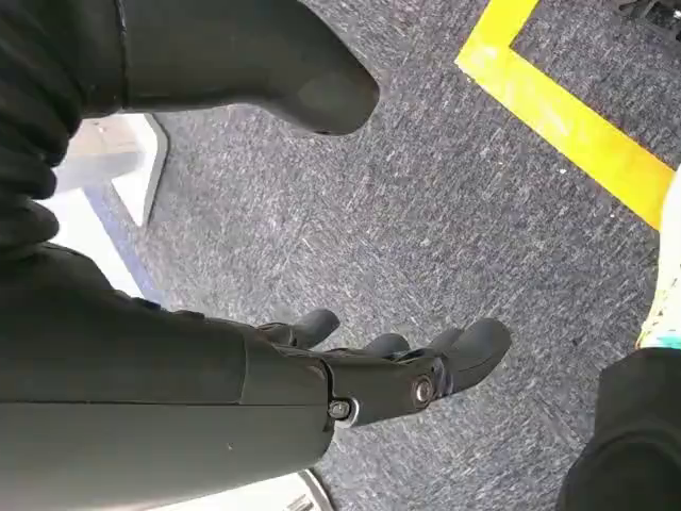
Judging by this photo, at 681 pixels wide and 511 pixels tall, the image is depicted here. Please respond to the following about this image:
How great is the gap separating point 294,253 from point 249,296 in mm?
201

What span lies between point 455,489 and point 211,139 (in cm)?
91.2

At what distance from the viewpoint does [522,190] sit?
625 millimetres

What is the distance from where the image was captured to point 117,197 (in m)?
1.51

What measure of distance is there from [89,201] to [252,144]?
920 millimetres

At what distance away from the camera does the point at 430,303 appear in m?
0.76

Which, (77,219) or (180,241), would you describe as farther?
(77,219)

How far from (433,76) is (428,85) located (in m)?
0.02

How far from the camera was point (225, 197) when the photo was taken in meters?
1.12

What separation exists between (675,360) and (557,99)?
0.36m

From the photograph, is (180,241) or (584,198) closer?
(584,198)

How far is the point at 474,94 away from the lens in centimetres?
65.7

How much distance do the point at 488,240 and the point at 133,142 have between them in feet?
3.44

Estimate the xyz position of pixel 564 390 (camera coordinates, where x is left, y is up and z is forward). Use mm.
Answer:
(-319, -192, 625)

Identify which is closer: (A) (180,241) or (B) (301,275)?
(B) (301,275)

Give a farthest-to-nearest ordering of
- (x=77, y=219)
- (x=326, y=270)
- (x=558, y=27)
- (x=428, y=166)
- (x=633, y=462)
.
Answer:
(x=77, y=219) → (x=326, y=270) → (x=428, y=166) → (x=558, y=27) → (x=633, y=462)

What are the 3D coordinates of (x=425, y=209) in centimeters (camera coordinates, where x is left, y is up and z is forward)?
(-13.9, 7.5, 74.2)

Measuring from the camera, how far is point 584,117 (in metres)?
0.55

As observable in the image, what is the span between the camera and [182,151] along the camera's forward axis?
121.5 centimetres

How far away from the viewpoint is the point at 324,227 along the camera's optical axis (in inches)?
35.69

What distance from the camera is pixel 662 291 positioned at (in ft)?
1.40

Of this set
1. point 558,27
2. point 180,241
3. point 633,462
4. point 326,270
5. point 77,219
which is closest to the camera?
point 633,462

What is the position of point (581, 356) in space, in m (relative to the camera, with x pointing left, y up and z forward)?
(-0.331, -0.138, 0.600)
